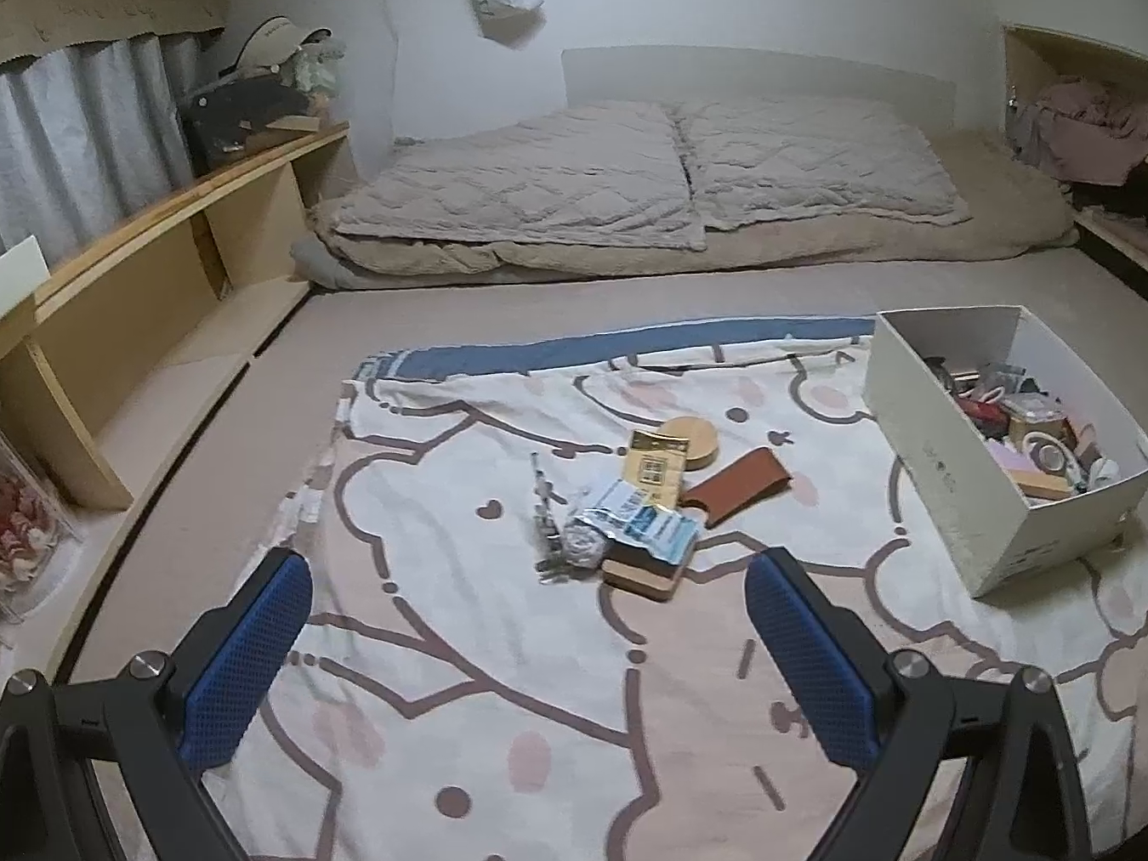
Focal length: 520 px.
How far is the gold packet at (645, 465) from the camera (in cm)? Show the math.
Real span ~ 5.5 cm
Edge pixels: (623, 461), (683, 474)
Span in pixels = sqrt((683 - 623)**2 + (474 - 461)**2) = 61 px
Distance = focal length * real span / span in pixels = 520 * 5.5 / 61 = 46.9 cm
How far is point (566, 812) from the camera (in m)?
0.25
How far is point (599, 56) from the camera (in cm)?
102.3
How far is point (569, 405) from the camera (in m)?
0.59
